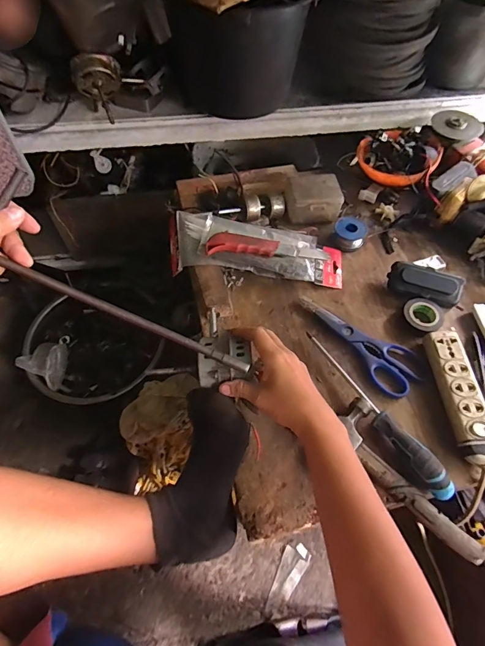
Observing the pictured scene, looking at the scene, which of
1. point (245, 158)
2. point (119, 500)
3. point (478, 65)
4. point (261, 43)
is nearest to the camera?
point (119, 500)

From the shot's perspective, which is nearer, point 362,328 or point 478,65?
point 362,328

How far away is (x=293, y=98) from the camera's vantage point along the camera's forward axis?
72.9cm

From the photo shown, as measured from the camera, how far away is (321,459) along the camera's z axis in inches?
14.25

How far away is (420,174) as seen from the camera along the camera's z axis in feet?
2.211

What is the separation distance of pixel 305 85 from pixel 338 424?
2.111 ft

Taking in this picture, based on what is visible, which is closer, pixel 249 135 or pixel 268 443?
pixel 268 443

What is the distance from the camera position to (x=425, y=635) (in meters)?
0.262

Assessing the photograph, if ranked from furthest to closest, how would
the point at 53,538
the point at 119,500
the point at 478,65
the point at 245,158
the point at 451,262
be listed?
the point at 245,158 > the point at 478,65 > the point at 451,262 > the point at 119,500 > the point at 53,538

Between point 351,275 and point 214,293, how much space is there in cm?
23.3

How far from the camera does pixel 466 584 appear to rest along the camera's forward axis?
620 millimetres

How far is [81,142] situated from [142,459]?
0.628 m

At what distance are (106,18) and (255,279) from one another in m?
0.478

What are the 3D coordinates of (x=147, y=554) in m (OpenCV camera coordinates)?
(-0.099, 0.242, 0.396)

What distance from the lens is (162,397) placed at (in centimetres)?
67.0

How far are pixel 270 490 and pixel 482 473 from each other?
25.5 cm

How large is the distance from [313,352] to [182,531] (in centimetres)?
28.4

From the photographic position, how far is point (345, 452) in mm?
361

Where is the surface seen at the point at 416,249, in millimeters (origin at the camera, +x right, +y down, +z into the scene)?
(300, -127, 657)

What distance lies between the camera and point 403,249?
2.153 ft

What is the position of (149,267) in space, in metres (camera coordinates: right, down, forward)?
(-0.221, -0.132, 0.897)

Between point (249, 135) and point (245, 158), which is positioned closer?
point (249, 135)

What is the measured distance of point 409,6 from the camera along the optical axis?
625 mm
